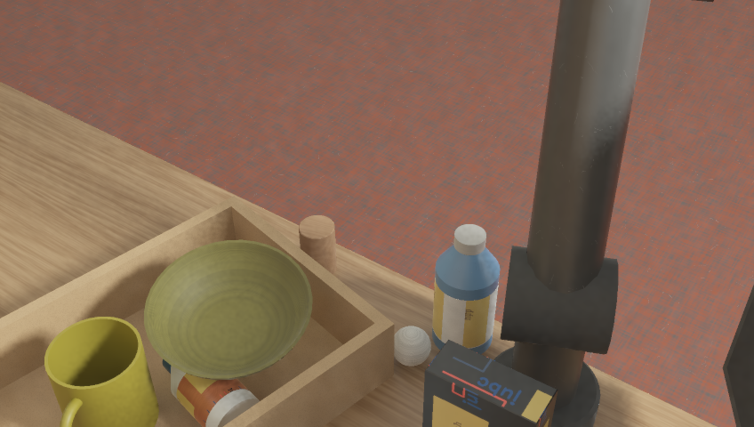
Question: Now determine: the bowl near (228, 310) or the spot at pixel (204, 21), which is farther from the camera?
(A) the bowl near (228, 310) (B) the spot at pixel (204, 21)
Answer: B

Question: Now determine: the spot at pixel (597, 358) or the ball near (412, 345), which is farther from the camera?
(A) the ball near (412, 345) (B) the spot at pixel (597, 358)
Answer: B

Question: Now determine: the cylinder near (319, 240) or the spot at pixel (730, 35), which is farther from the camera?
(A) the cylinder near (319, 240) (B) the spot at pixel (730, 35)
Answer: B

